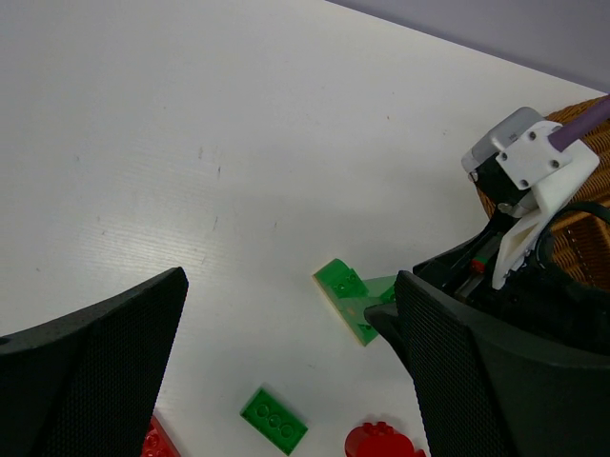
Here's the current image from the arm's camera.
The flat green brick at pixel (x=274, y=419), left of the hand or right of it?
Measured against the claw, the flat green brick at pixel (x=274, y=419) lies left.

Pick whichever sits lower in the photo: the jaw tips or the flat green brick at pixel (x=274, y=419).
In the photo, the flat green brick at pixel (x=274, y=419) appears lower than the jaw tips.

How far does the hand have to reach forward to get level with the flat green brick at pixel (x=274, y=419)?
The flat green brick at pixel (x=274, y=419) lies ahead of the gripper tips, along the gripper axis, by 0.8 cm.

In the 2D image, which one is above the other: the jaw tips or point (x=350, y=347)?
The jaw tips appear above point (x=350, y=347) in the 2D image.

